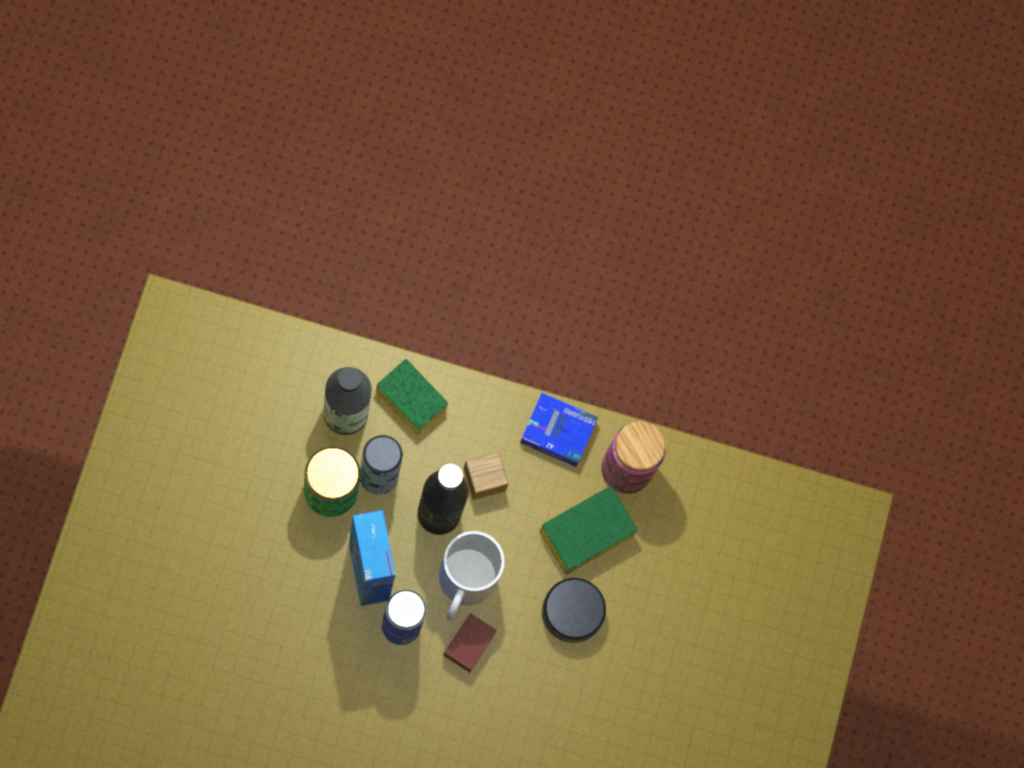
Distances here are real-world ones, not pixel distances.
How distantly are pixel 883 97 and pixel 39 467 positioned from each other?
1.569 metres

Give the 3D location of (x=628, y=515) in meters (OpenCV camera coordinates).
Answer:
(0.158, 0.179, 3.453)

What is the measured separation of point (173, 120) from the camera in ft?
14.014

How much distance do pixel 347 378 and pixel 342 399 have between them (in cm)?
4.1

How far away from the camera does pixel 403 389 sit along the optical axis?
347.3cm

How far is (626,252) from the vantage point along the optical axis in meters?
4.284

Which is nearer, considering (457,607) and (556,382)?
(457,607)

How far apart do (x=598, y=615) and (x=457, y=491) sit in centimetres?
28.4

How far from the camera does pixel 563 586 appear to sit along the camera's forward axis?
11.232ft

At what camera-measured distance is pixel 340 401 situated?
10.986 ft

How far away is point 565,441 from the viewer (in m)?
3.483

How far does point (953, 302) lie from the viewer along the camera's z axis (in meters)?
4.314

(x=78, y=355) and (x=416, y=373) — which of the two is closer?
(x=416, y=373)

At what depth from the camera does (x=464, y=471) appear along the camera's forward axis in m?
3.485

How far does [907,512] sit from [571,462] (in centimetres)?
92.8

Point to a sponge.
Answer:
(588,530)

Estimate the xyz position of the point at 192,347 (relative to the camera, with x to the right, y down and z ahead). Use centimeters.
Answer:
(-44.0, -5.0, 349.8)

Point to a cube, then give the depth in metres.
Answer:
(485, 475), 3.441 metres
